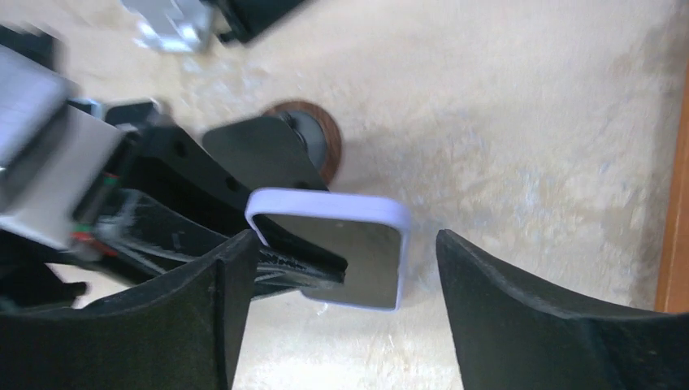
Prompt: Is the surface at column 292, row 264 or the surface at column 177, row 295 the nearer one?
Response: The surface at column 177, row 295

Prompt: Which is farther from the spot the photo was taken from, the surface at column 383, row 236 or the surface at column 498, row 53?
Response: The surface at column 498, row 53

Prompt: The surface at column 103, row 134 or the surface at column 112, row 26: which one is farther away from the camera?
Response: The surface at column 112, row 26

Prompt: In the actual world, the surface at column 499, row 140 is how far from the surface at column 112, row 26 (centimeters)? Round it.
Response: 43 cm

